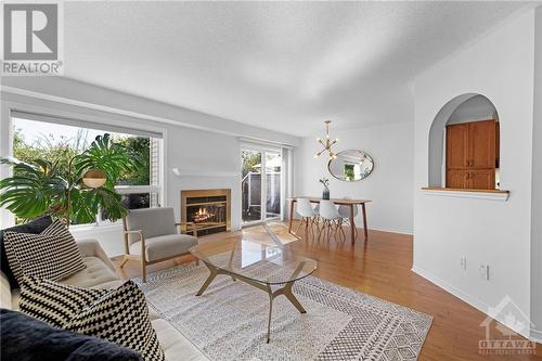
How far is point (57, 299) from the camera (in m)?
0.82
